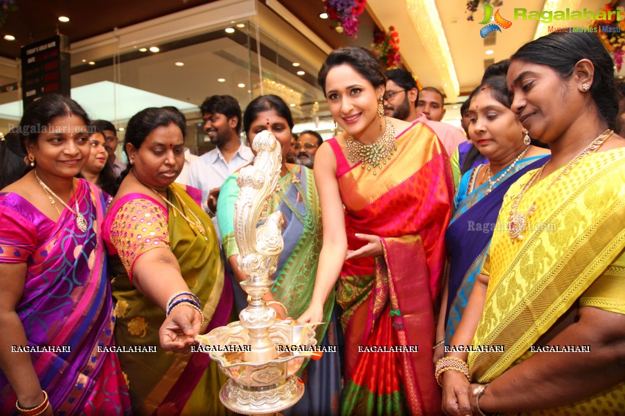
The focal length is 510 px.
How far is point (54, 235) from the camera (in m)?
1.289
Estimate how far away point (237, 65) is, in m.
3.186
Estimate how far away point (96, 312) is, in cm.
135.2
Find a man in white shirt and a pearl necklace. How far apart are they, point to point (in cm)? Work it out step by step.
Man in white shirt: at (224, 151), depth ≈ 251.2 cm
Pearl necklace: at (522, 217), depth ≈ 106.8 cm
Offset across the image ≈ 91.7 cm
Depth offset = 251.2 - 106.8 = 144.4 cm
Straight-line distance = sqrt(offset across the image^2 + depth offset^2) = sqrt(91.7^2 + 144.4^2) = 171.1 cm
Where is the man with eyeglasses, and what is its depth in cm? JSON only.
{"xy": [407, 108], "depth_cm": 232.0}
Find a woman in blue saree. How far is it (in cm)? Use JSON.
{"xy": [482, 196], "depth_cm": 138.8}
